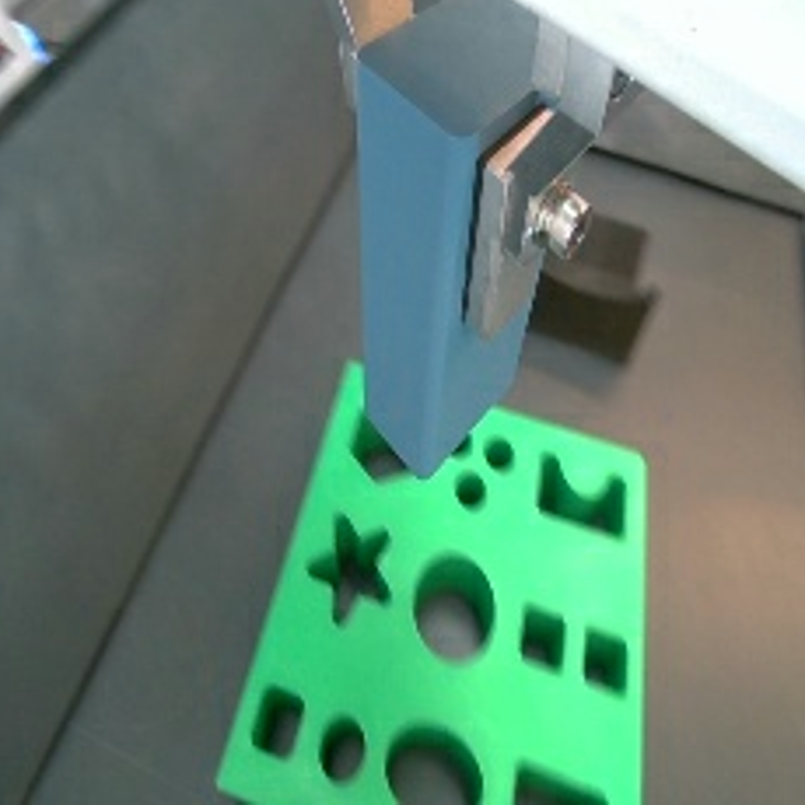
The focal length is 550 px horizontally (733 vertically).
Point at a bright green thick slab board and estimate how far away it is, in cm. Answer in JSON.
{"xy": [533, 533], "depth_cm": 37.3}
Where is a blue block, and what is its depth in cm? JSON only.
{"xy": [435, 92], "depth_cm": 11.5}
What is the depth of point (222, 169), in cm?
49.4
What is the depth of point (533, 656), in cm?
37.5
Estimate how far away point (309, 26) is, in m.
0.59
